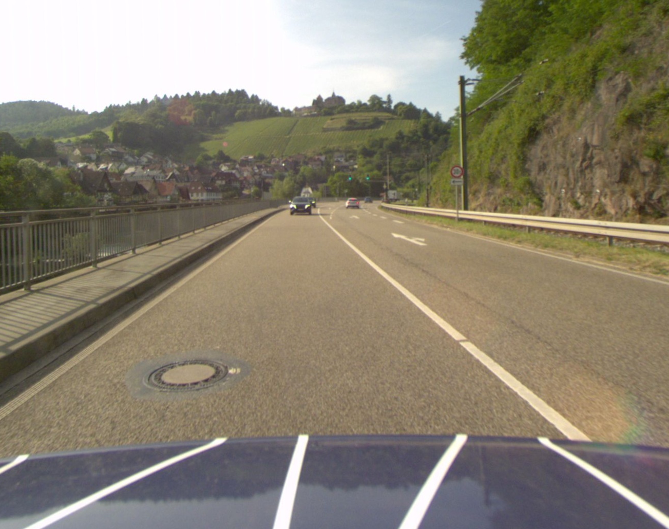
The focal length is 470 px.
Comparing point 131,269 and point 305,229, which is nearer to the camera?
point 131,269

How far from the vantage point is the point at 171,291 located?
853 cm

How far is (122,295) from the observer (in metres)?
7.35

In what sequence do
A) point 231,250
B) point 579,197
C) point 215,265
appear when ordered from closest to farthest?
1. point 215,265
2. point 231,250
3. point 579,197

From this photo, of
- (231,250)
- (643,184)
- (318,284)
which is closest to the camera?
(318,284)

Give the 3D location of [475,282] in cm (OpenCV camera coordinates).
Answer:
(254, 28, 892)

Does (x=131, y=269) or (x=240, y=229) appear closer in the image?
(x=131, y=269)

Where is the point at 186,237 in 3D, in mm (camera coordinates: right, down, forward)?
(-5698, -1075, 17358)

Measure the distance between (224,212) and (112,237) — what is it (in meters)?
15.2

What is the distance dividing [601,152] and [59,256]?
24724 millimetres

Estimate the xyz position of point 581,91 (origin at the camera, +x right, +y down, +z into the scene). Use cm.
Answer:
(1389, -991, 2649)

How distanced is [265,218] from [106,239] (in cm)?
2267

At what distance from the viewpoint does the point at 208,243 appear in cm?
1501

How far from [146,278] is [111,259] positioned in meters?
1.91

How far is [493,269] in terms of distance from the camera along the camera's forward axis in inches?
406

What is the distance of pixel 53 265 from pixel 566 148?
89.8 feet

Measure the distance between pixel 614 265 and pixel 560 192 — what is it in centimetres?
1921

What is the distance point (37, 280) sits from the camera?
717cm

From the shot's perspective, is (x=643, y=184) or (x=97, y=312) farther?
(x=643, y=184)

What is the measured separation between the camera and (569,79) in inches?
1107

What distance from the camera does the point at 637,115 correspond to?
20.9 m

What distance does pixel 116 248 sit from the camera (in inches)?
408

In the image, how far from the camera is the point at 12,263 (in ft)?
21.3
